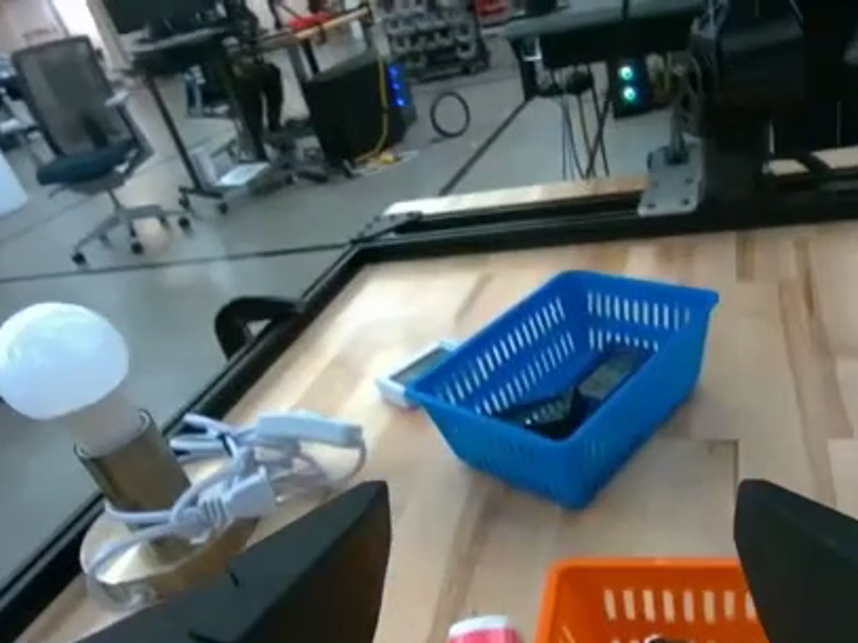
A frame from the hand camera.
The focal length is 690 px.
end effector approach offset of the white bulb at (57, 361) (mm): 202
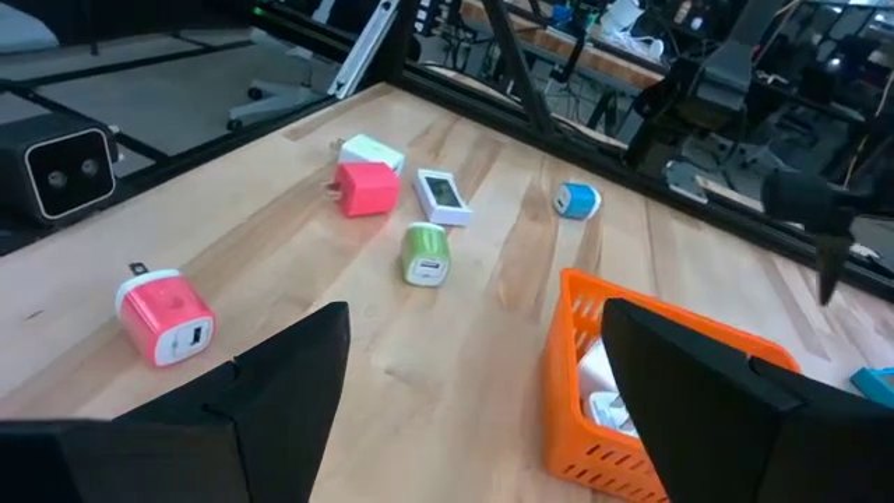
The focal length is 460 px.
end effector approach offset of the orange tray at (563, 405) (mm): 80
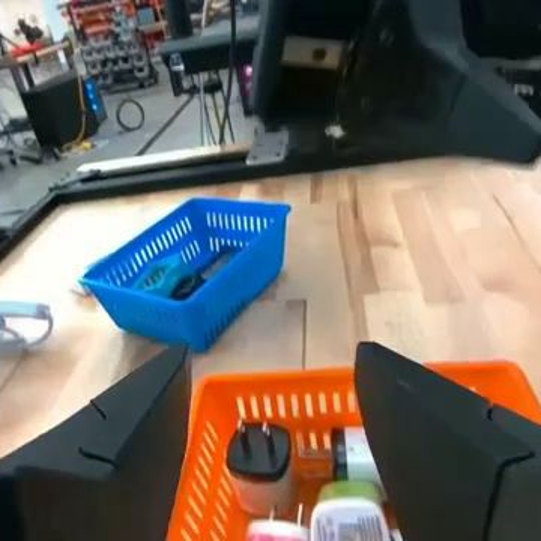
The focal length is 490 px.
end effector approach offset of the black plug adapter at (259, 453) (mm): 90
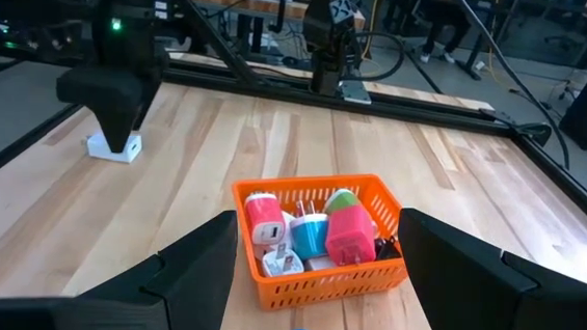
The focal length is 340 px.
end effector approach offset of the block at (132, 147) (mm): 291
